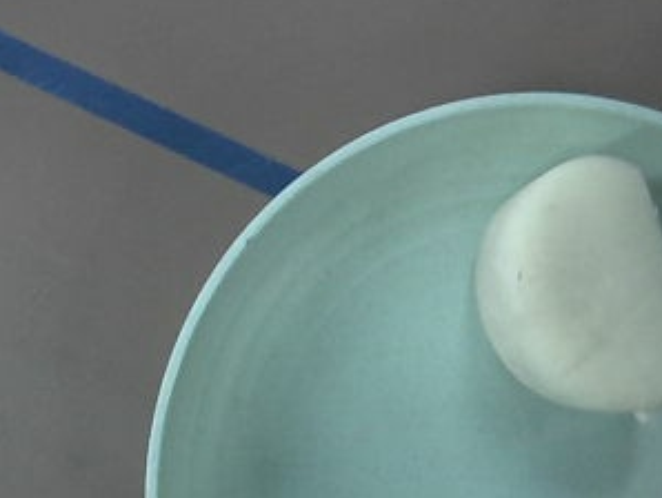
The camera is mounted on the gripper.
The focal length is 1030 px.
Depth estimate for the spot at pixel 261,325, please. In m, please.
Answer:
0.26
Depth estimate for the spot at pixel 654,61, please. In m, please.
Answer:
0.29
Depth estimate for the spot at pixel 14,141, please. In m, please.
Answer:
0.27
